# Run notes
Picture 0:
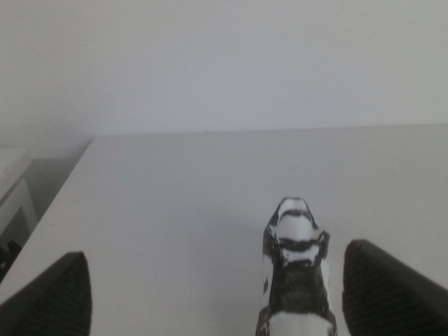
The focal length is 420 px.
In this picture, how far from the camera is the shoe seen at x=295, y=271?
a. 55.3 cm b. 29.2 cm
b
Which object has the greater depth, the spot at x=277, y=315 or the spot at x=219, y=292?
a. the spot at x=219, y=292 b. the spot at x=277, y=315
a
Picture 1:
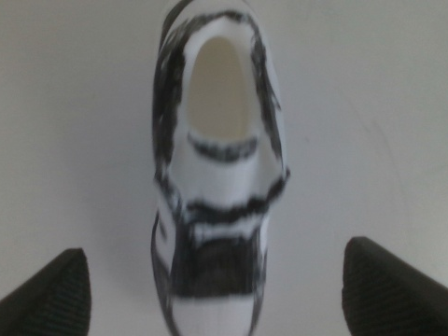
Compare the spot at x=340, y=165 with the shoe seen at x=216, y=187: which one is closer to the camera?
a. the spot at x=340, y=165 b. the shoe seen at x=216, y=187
b
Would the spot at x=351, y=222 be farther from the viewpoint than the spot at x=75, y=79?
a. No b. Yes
b
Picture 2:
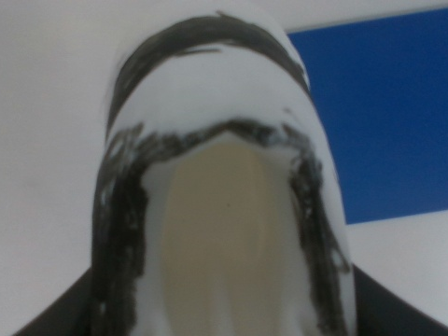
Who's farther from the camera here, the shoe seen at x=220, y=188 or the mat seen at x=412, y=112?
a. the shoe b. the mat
b
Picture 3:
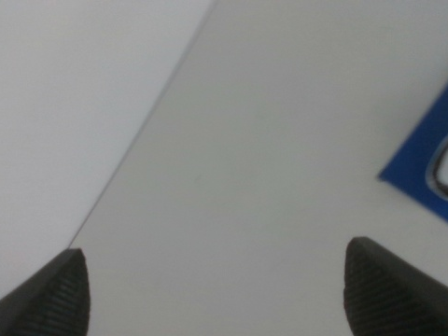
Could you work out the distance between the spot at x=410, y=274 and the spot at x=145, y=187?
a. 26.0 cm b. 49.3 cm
b
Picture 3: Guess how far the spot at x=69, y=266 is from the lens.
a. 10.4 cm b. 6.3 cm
a
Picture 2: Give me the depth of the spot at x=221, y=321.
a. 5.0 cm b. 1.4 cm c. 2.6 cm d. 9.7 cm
d
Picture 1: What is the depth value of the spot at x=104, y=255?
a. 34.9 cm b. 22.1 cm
b
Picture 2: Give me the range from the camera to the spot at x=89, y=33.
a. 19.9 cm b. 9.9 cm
a
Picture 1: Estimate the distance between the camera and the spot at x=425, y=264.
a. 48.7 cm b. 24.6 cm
b
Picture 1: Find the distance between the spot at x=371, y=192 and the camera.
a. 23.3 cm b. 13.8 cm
a
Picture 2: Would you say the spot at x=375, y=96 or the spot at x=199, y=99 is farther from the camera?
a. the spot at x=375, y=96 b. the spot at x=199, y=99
a
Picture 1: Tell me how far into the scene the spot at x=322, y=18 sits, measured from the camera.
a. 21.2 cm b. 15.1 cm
a
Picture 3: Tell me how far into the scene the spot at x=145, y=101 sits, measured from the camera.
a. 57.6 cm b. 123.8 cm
a
